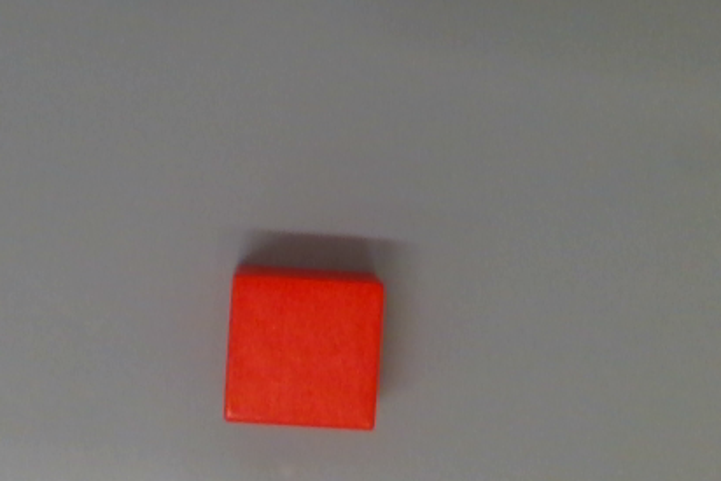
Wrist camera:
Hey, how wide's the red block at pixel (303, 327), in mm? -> 43 mm
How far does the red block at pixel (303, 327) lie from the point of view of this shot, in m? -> 0.31 m
